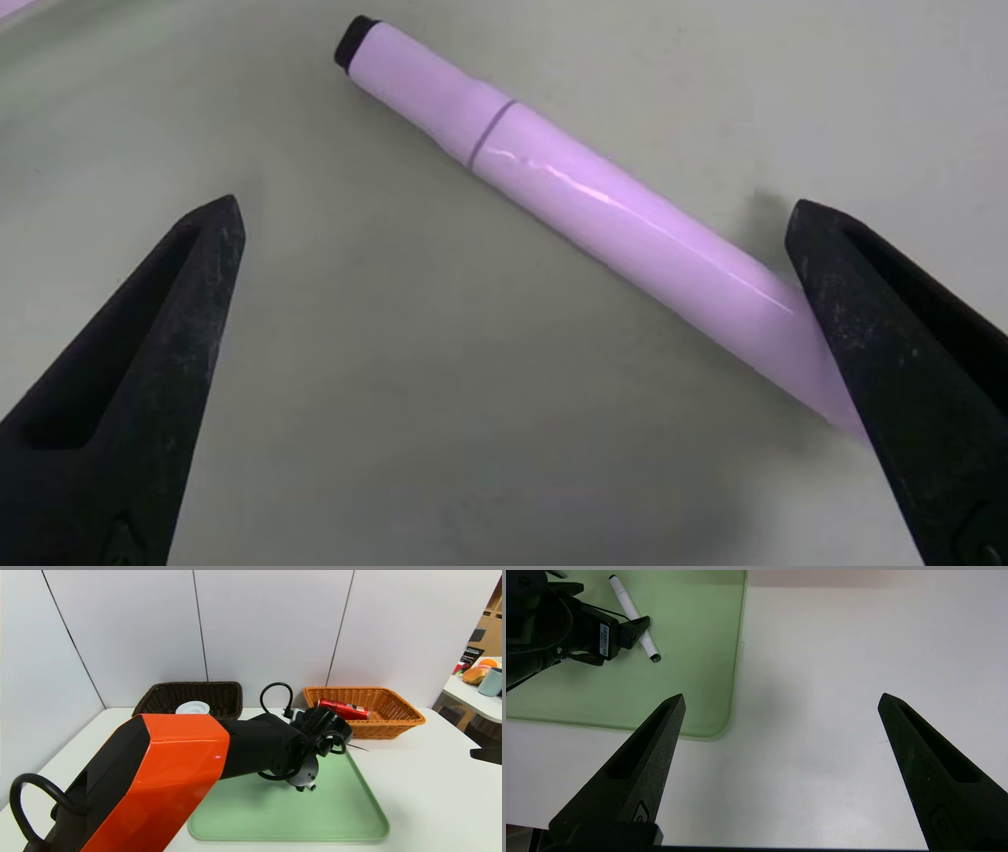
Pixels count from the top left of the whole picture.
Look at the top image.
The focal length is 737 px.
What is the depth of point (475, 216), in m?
0.15
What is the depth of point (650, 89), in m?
0.14
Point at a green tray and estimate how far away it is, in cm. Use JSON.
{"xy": [19, 115], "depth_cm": 18.0}
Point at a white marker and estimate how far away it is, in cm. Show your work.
Pixel: (575, 196)
Endpoints: (593, 256), (643, 184)
Apparent size = sqrt((643 - 593)^2 + (256 - 184)^2) = 88 px
Physical size: about 1.6 cm
Depth = focal length * physical size / apparent size = 737 * 1.6 / 88 = 13.4 cm
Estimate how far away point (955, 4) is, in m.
0.13
